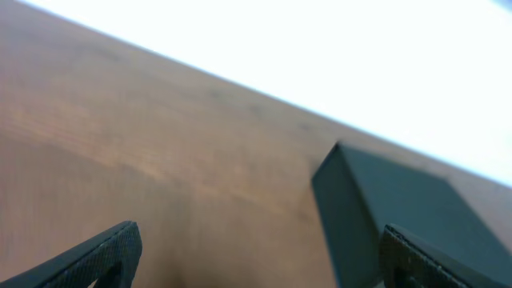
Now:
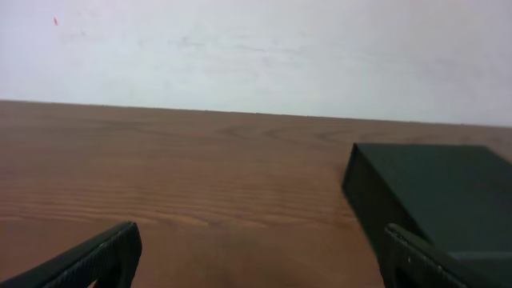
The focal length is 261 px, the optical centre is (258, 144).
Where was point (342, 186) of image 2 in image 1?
[312, 179]
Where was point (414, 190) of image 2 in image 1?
[381, 200]
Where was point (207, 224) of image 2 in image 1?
[171, 181]
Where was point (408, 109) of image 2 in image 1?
[387, 126]
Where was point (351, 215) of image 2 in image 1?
[313, 209]
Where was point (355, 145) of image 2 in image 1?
[337, 145]
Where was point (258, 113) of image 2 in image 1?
[246, 86]
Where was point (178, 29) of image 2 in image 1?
out of view
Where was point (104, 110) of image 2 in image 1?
[82, 33]
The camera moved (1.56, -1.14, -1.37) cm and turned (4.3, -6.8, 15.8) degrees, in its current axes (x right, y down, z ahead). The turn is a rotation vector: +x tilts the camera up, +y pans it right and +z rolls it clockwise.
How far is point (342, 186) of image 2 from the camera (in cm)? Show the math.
In image 1: (312, 179)
Lens distortion: small
Without the rotation = (312, 179) rotated by (-4.3, 6.8, -15.8) degrees = (356, 179)
Disparity in x = 356 - 342 = 14 px
Pixels from centre = 356 - 258 = 98 px
Depth = (focal length · move right - pixels from centre · move ahead) / disparity = (261 · 1.56 - 98 · (-1.37)) / 14 = (407.16 - (-134.26)) / 14 = 541.42 / 14 = 38.7 cm
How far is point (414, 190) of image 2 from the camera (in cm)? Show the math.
In image 1: (381, 200)
Lens distortion: small
Without the rotation = (381, 200) rotated by (-4.3, 6.8, -15.8) degrees = (438, 182)
Disparity in x = 438 - 414 = 24 px
Pixels from centre = 438 - 258 = 180 px
Depth = (focal length · move right - pixels from centre · move ahead) / disparity = (261 · 1.56 - 180 · (-1.37)) / 24 = (407.16 - (-246.6)) / 24 = 653.76 / 24 = 27.2 cm
